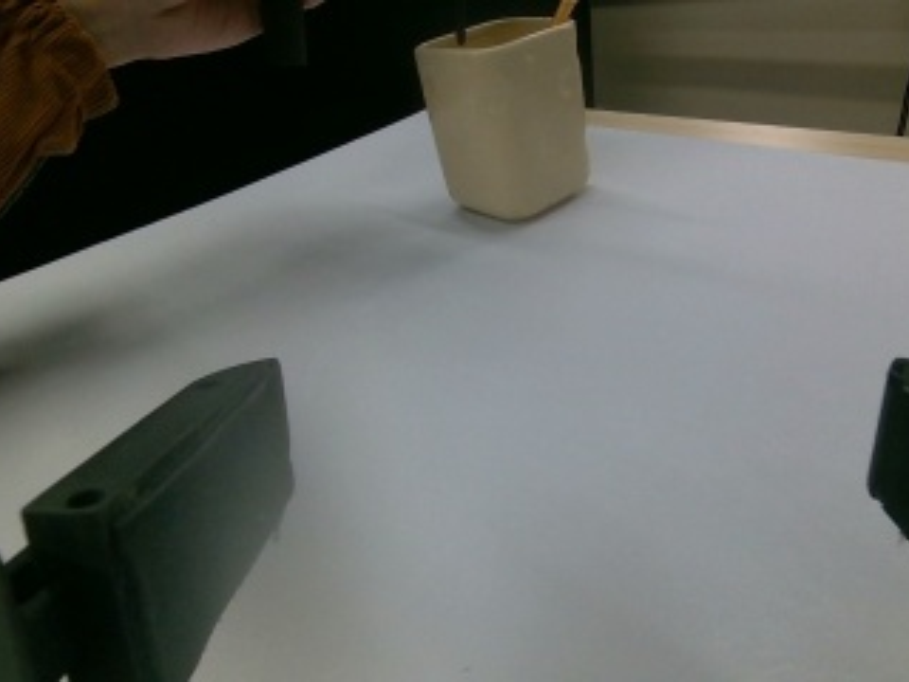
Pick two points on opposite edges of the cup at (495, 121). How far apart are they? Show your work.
Physical span ≈ 9.9 cm
Edges: (435, 136), (585, 100)
Span in the image = √((585 − 435)² + (136 − 100)²) = 154 px
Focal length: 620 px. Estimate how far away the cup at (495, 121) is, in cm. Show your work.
Distance = focal length × physical span / span in the image = 620 × 9.9 / 154 = 39.9 cm
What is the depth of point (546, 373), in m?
0.28
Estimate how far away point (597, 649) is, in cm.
17.3
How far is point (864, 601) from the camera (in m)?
0.17
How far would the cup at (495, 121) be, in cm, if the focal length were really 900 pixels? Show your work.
Distance = focal length × physical span / span in the image = 900 × 9.9 / 154 = 57.9 cm
